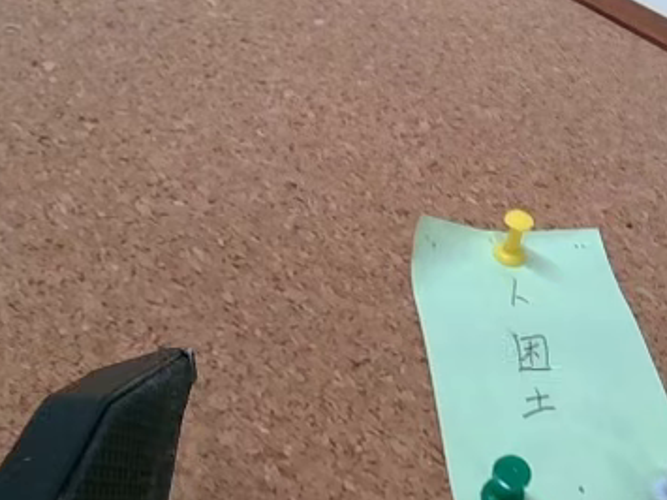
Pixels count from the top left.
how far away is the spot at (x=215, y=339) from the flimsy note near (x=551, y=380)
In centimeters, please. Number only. 7.0
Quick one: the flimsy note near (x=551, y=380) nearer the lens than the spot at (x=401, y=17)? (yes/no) Yes
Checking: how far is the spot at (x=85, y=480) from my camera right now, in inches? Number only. 2.7
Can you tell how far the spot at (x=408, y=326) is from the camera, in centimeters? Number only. 15.9
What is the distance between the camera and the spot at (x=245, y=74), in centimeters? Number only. 22.2
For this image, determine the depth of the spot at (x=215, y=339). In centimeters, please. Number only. 15.2
